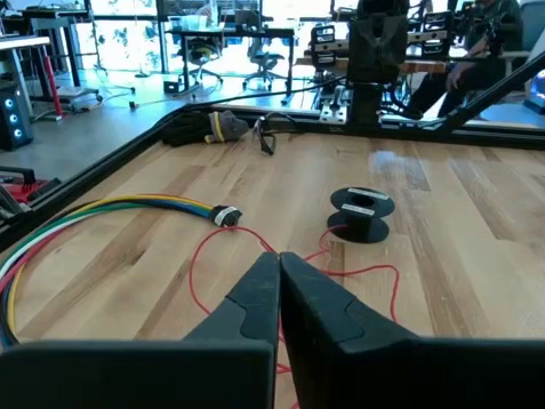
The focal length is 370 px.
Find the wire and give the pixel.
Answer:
[234,229]

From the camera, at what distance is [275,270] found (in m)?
0.091

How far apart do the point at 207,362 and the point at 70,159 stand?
329.7cm

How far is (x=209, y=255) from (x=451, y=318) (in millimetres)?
221

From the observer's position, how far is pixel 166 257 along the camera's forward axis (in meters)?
0.362

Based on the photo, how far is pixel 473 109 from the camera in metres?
0.687

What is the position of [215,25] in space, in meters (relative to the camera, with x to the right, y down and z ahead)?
(-0.755, -2.346, 4.820)

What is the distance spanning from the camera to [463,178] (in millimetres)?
559

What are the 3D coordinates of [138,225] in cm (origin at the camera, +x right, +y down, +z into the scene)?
(-15.3, 2.4, 41.3)

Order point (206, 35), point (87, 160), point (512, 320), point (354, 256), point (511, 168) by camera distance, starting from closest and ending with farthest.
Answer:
point (512, 320) → point (354, 256) → point (511, 168) → point (87, 160) → point (206, 35)

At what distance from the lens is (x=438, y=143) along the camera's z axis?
704 mm

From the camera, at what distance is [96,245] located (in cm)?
37.4

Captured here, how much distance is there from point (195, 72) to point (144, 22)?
91.5cm

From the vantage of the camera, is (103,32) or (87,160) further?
(103,32)

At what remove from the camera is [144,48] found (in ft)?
16.462

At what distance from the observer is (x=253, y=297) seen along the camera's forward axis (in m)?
0.075

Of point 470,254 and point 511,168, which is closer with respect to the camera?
point 470,254

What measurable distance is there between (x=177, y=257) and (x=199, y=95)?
15.636 ft
